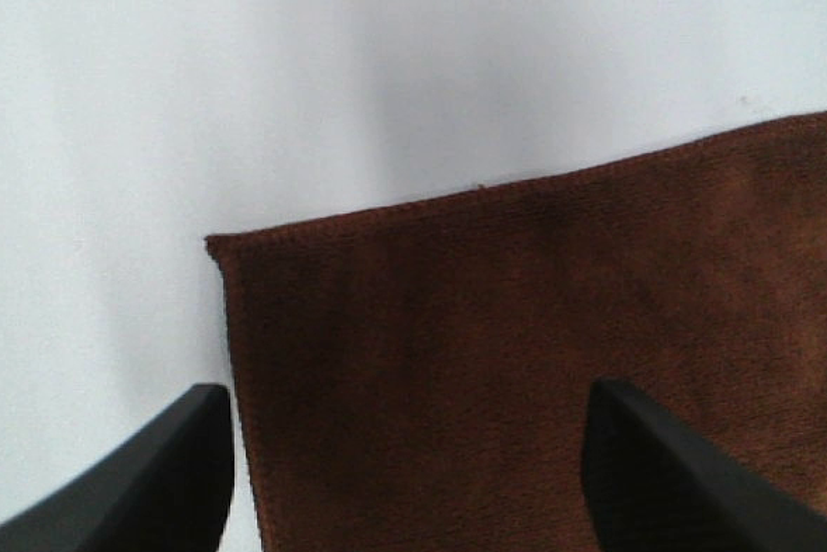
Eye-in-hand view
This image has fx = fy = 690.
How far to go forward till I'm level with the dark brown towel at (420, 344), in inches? 2.3
